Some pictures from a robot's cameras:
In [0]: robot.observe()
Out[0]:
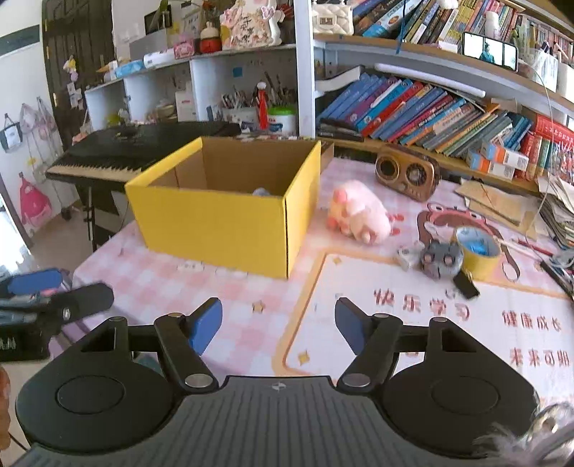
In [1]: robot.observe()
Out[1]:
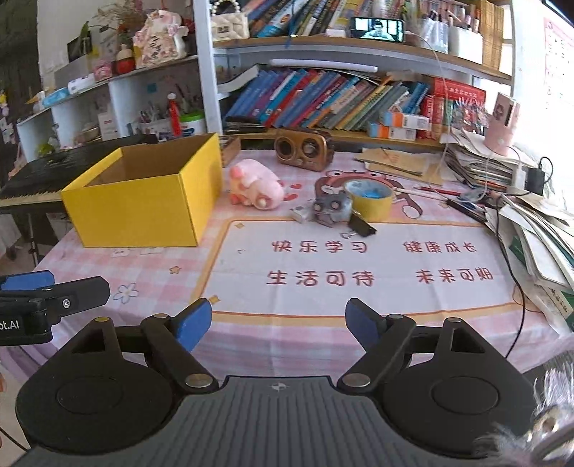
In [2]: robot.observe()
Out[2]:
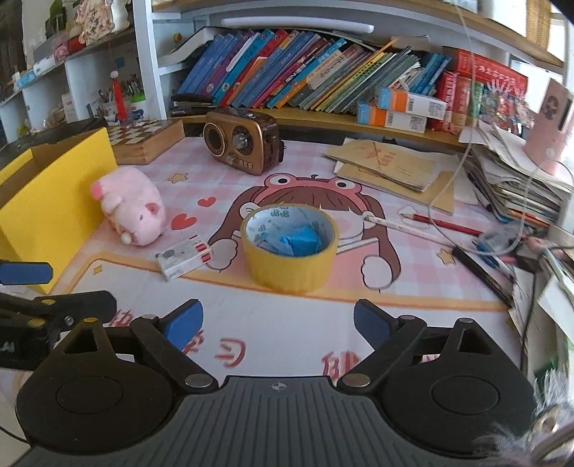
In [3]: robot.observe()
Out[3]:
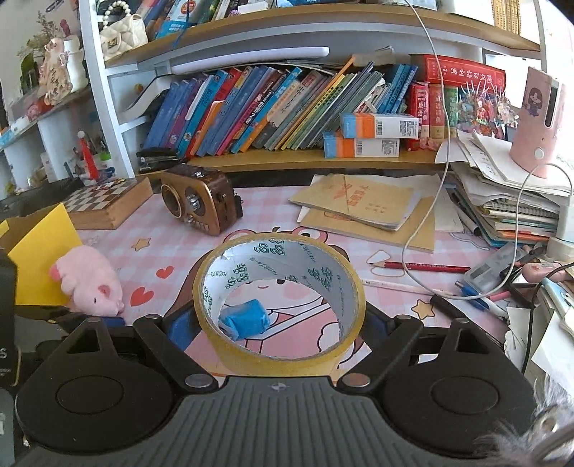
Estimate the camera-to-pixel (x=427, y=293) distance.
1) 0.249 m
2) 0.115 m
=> 1
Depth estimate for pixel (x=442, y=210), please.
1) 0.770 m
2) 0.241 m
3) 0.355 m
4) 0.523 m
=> 3
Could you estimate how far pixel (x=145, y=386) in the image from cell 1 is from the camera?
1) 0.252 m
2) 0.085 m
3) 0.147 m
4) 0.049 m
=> 4
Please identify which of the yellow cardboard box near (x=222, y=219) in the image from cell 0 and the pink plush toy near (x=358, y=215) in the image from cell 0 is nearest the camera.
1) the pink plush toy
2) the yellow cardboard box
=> 2
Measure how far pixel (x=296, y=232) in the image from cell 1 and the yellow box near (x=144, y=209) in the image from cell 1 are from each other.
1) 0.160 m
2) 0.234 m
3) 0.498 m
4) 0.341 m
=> 2
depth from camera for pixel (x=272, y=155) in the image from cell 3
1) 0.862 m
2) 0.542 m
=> 2
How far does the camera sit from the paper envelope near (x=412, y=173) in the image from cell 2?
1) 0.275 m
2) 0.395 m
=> 2
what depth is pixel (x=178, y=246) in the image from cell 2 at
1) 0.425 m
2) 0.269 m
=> 2
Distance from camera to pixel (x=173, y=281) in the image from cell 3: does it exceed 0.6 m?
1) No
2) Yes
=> 1
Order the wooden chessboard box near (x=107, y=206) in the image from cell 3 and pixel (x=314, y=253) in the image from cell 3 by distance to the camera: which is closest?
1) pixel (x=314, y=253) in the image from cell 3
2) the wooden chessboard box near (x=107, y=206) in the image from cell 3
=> 1
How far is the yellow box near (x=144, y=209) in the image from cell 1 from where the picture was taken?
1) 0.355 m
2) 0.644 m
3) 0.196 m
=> 1
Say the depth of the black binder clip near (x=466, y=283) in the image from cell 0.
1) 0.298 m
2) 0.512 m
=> 1
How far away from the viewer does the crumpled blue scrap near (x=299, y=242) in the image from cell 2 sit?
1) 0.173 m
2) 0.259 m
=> 2
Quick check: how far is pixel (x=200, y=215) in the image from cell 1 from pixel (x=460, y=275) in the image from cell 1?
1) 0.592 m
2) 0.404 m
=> 2
